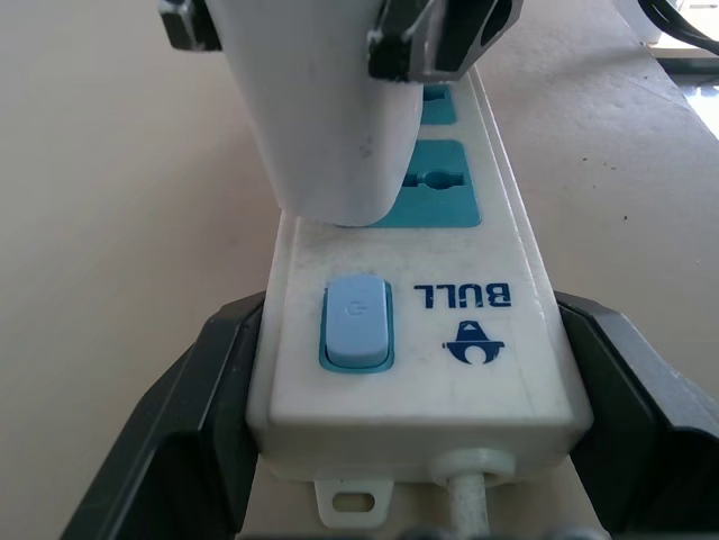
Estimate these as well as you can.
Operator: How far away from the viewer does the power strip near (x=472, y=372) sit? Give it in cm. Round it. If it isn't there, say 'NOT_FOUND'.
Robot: 8
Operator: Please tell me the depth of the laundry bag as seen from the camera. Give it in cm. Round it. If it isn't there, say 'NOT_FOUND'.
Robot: NOT_FOUND
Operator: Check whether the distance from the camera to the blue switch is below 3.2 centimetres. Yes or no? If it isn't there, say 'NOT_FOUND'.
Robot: No
